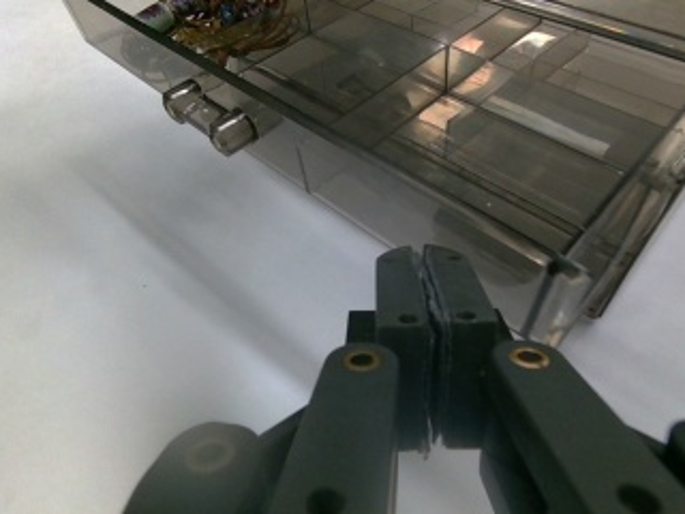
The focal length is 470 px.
Q1. Calculate the distance from point [18, 138] to point [309, 380]. [inches] No need to be exact.
A1. 10 inches.

Q2. How far does the camera sit from point [204, 243], in inches? No need to be exact.
A2. 9 inches.

Q3. distance camera point [105, 148]
[inches] No need to be exact.
A3. 11 inches.

